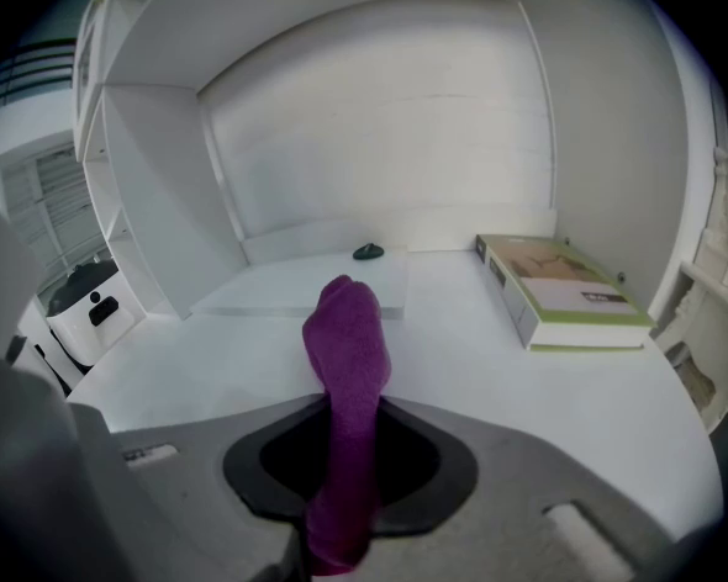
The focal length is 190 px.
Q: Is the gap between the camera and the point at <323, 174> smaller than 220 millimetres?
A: Nope.
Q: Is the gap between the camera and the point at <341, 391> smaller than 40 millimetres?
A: Nope.
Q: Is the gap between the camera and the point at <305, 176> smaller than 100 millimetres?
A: Nope.
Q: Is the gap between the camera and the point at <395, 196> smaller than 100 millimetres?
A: Nope.
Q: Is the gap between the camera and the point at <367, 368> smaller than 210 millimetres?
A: Yep.
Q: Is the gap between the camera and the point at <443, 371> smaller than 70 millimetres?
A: Nope.
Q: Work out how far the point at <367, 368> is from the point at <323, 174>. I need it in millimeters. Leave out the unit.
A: 359
